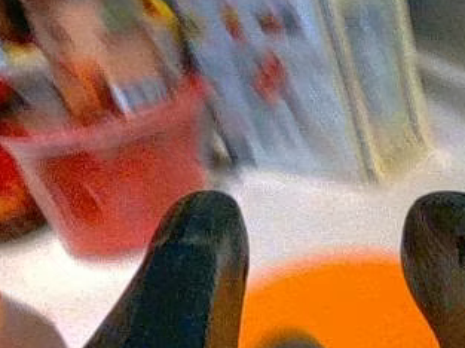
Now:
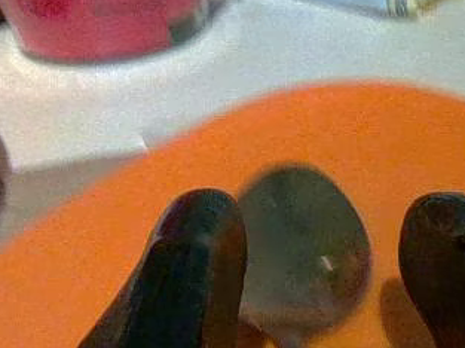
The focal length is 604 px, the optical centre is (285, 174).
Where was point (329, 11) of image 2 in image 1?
[311, 181]
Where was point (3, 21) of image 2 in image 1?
[50, 228]
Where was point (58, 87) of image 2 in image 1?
[101, 281]
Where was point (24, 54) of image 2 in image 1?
[70, 255]
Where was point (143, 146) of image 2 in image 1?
hidden
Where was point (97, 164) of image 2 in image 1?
hidden
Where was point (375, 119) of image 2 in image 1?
[345, 283]
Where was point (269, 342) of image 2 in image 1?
out of view
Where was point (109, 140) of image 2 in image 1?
hidden
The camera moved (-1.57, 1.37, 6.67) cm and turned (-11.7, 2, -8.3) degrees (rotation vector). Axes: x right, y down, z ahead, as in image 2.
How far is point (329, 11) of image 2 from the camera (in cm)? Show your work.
Match in image 1: (311, 181)
Lens distortion: small
With the camera's turn undone = (311, 181) rotated by (11.7, -2, 8.3) degrees = (298, 59)
Shift in y = 59 - 11 = 48 px
Pixels from centre = 59 - 174 = -115 px
Depth = (focal length * move down - pixels from centre * move ahead) / shift = (604 * 1.37 - (-115) * 6.67) / 48 = (827.48 - (-767.05)) / 48 = 1594.53 / 48 = 33.2 cm
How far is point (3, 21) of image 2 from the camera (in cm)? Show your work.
Match in image 1: (50, 228)
Lens distortion: small
With the camera's turn undone = (50, 228) rotated by (11.7, -2, 8.3) degrees = (27, 68)
Shift in y = 68 - 21 = 47 px
Pixels from centre = 68 - 174 = -106 px
Depth = (focal length * move down - pixels from centre * move ahead) / shift = (604 * 1.37 - (-106) * 6.67) / 47 = (827.48 - (-707.02)) / 47 = 1534.5 / 47 = 32.6 cm
